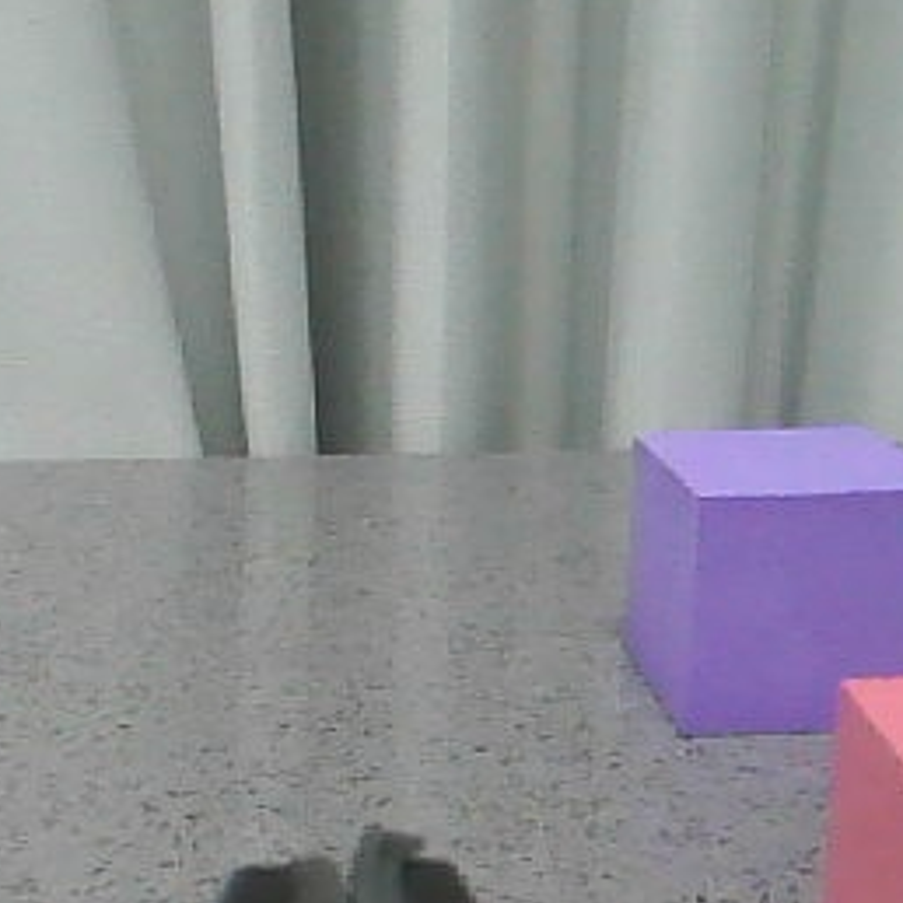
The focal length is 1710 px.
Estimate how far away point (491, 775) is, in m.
0.39
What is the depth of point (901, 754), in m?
0.26
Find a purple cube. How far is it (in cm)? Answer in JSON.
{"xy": [792, 551], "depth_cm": 39.3}
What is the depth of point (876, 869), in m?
0.27
